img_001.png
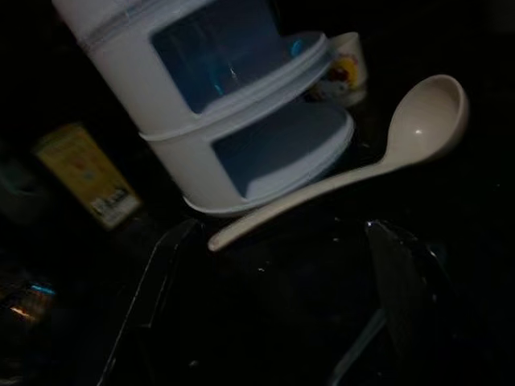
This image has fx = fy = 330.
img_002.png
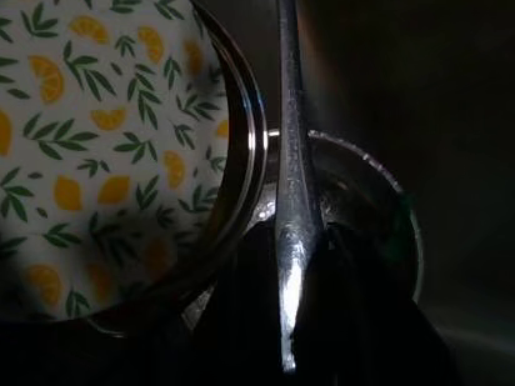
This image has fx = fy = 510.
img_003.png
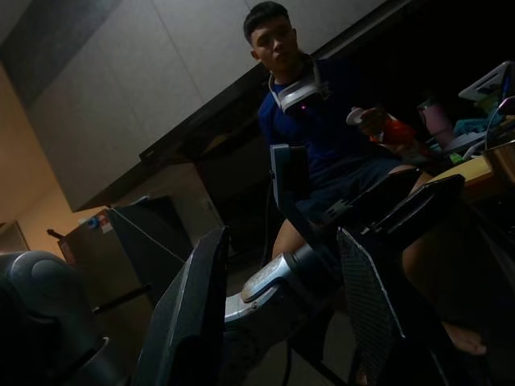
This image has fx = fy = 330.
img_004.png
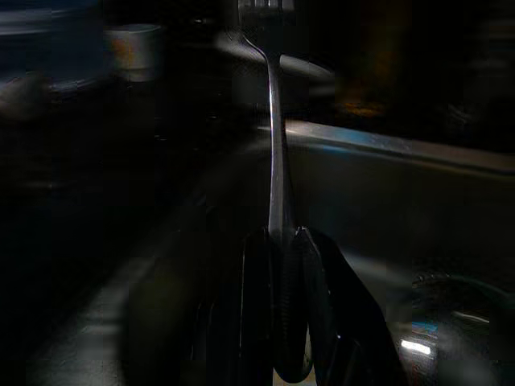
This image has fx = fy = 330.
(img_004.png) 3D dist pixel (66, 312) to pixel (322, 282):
7.3 inches.
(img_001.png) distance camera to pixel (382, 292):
3.8 inches.
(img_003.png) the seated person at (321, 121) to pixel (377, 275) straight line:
41.2 inches.
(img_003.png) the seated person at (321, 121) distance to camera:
42.5 inches.
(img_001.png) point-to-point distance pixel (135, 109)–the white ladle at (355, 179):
8.2 inches.
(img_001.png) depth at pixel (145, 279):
2.9 inches.
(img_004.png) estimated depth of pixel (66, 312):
7.7 inches.
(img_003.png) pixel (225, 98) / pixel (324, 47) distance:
16.9 inches.
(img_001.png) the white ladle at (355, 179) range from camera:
11.5 inches.
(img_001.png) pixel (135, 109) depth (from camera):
11.8 inches.
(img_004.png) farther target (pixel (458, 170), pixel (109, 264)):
Pixel (458, 170).
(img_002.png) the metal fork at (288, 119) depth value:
4.5 inches.
